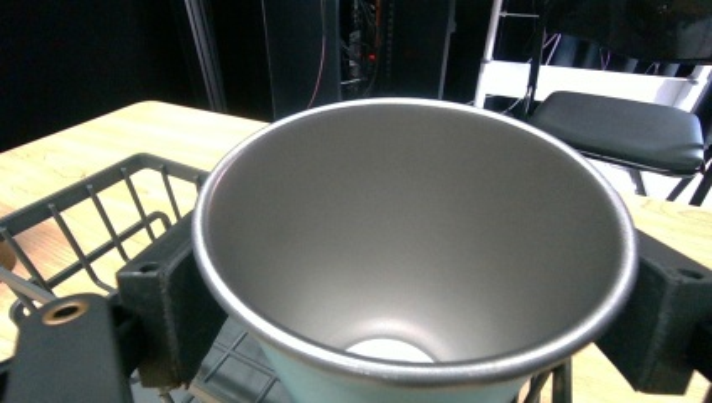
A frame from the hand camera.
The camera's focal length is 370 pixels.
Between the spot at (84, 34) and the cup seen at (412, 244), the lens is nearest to the cup seen at (412, 244).
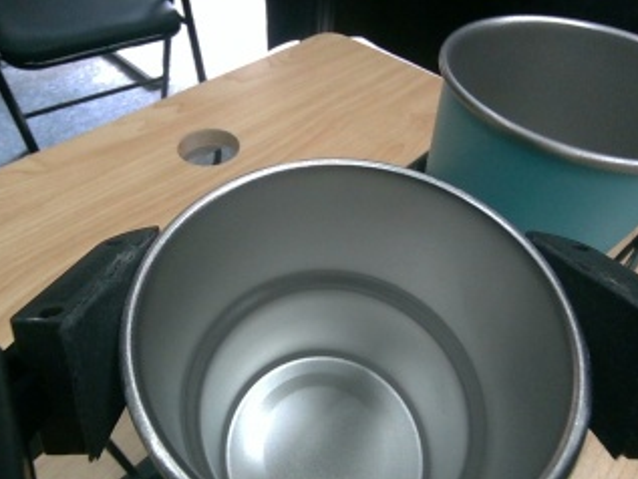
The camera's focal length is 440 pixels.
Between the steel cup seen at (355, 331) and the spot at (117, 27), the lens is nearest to the steel cup seen at (355, 331).
